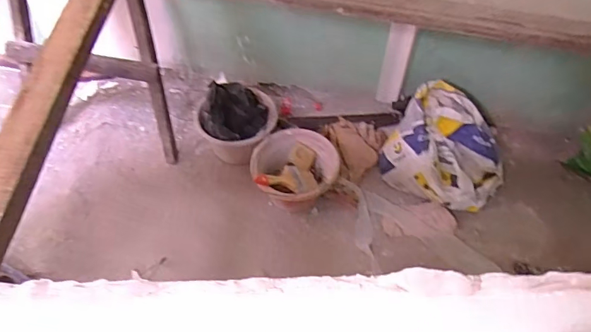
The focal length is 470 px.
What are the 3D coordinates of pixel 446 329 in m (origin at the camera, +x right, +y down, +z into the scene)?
(0.097, 0.105, 0.299)

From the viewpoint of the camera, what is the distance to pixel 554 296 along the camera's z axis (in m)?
0.305

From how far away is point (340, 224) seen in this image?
1.407 m

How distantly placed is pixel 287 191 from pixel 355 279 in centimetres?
102.9

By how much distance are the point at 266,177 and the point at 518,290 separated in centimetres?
103.4

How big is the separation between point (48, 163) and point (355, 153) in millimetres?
1010

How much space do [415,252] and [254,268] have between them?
48.2 centimetres

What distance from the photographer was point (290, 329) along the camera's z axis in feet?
1.006

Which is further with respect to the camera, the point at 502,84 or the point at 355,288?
the point at 502,84

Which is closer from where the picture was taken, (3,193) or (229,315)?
(229,315)

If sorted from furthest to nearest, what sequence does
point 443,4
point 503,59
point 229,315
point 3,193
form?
point 503,59, point 443,4, point 3,193, point 229,315

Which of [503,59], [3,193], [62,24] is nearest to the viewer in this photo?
[3,193]

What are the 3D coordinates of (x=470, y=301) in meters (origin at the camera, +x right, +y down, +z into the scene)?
(0.115, 0.089, 0.307)

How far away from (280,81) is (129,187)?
25.42 inches

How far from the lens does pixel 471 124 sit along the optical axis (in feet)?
4.387

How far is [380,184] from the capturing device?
1530 millimetres

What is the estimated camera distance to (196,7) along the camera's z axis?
1.529 m

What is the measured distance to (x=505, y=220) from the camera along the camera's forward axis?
1.458m

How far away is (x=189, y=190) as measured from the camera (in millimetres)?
1496

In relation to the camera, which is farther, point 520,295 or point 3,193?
point 3,193

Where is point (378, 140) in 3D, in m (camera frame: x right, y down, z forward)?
(0.278, -0.086, 1.566)

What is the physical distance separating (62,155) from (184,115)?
42.0cm

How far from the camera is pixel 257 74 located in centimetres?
170.1
